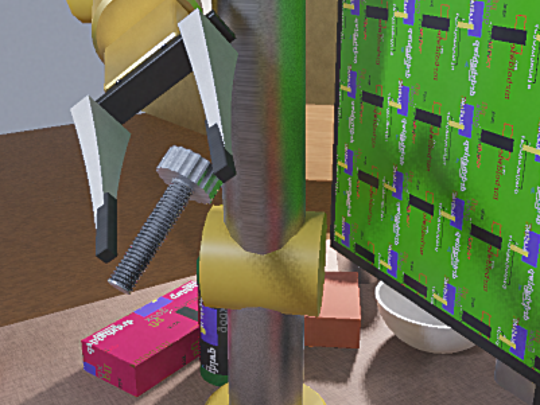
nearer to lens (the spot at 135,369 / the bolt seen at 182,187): the bolt seen at 182,187
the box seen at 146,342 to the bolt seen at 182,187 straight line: 20.0 inches
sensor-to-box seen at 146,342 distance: 31.6 inches
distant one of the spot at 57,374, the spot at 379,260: the spot at 57,374
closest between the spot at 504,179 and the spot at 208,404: the spot at 504,179
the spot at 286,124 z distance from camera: 22.0 inches
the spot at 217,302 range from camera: 24.9 inches
